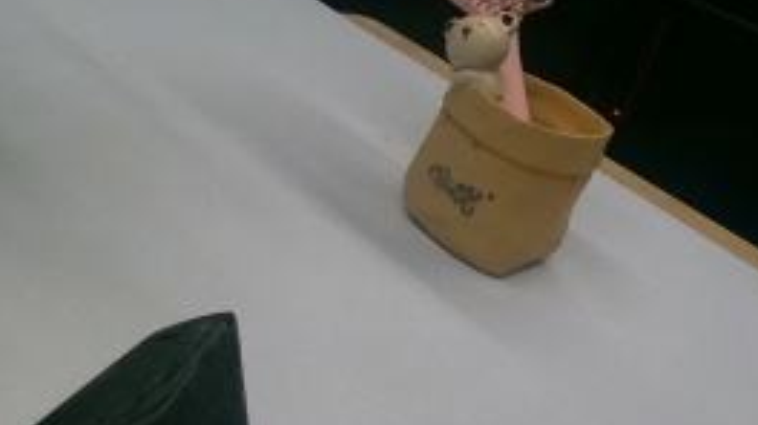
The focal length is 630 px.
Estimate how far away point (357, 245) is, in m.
0.288
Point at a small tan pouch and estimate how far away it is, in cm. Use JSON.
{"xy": [501, 167], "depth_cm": 27.2}
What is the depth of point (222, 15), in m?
0.486
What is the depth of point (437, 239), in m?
0.306
